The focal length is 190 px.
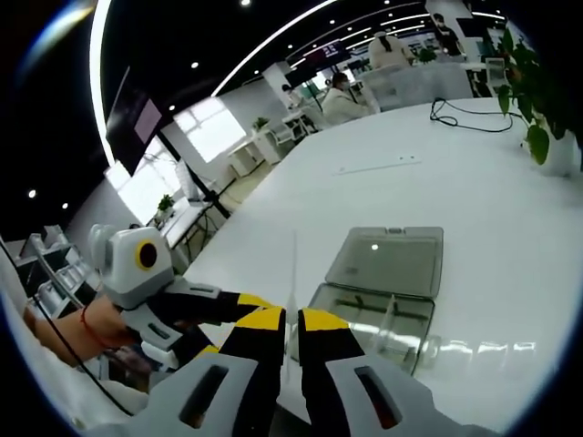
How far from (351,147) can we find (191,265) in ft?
2.582

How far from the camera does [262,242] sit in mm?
527

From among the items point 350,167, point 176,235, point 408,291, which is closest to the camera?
point 408,291

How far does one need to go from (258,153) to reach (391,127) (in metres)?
4.523

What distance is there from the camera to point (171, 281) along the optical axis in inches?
6.80

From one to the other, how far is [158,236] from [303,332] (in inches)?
6.17

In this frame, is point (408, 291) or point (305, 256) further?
point (305, 256)

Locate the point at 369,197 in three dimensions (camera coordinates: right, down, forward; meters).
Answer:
(0.178, -0.059, 0.418)

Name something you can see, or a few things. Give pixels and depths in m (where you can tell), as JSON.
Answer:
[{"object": "box", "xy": [387, 264], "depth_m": 0.249}, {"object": "divider", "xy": [291, 302]}]

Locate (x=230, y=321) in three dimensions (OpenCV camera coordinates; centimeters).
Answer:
(-6.2, 10.0, 17.0)

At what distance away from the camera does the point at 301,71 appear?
265.4 cm

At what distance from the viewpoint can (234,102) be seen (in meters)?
4.891

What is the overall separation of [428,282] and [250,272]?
38.5 centimetres

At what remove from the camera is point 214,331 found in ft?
1.177

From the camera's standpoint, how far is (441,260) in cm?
18.8

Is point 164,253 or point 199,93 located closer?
point 164,253

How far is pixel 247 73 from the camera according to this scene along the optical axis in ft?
14.528

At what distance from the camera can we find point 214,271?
555 millimetres
